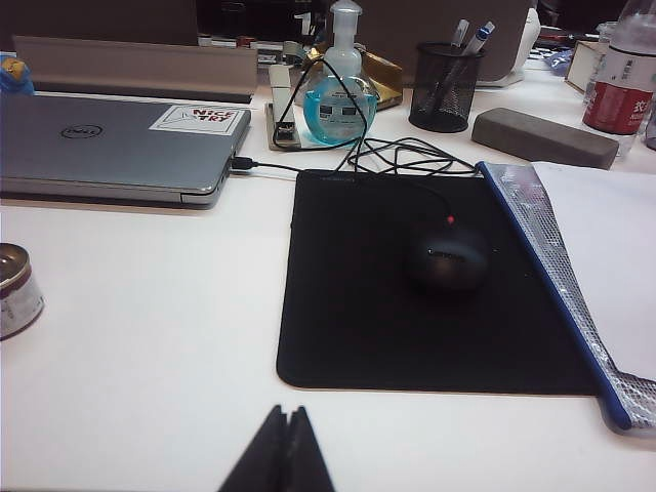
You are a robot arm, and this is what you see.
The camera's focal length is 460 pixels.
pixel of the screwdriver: can't see any screwdriver
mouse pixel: (447, 255)
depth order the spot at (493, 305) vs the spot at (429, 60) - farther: spot at (429, 60)
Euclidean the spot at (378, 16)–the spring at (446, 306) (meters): not in this picture
